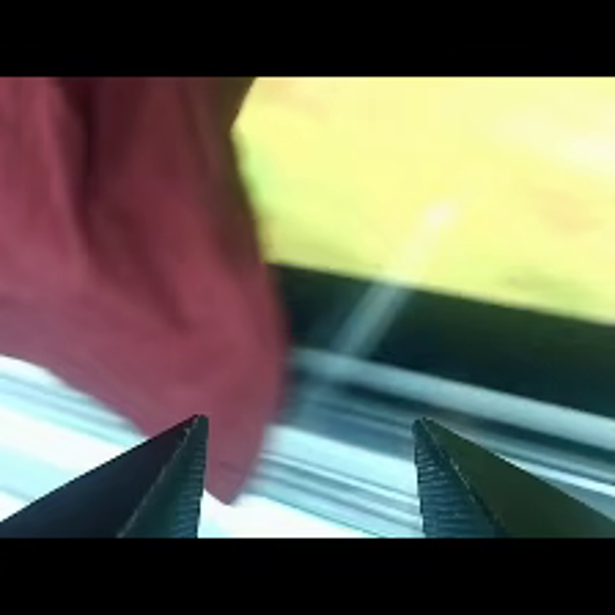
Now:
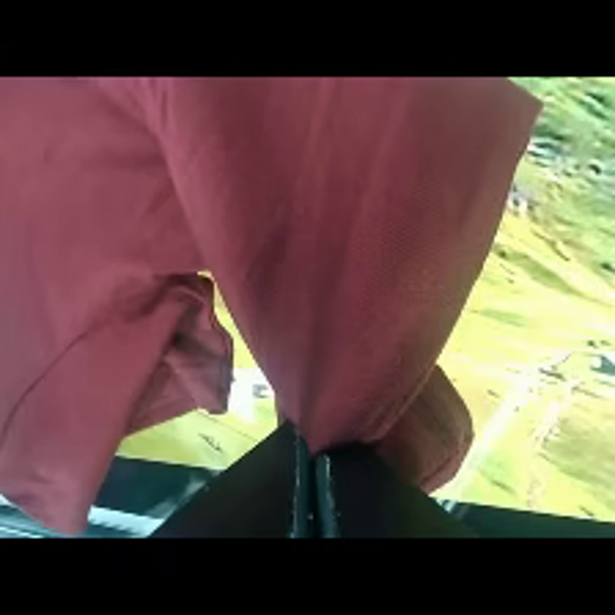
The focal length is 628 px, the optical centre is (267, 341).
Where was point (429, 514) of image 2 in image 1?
on the gripper
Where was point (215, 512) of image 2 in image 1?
on the gripper
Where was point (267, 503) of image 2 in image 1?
on the gripper
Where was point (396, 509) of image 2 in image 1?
on the gripper
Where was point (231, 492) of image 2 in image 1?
on the gripper
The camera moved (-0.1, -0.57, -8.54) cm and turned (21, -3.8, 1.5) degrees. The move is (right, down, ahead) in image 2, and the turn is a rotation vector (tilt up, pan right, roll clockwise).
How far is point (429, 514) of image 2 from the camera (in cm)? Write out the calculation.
In image 1: it moves with the camera, so can't triangulate
Estimated depth ≈ 10.9 cm
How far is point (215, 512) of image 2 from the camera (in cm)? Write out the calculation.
In image 1: it moves with the camera, so can't triangulate
Estimated depth ≈ 10.9 cm
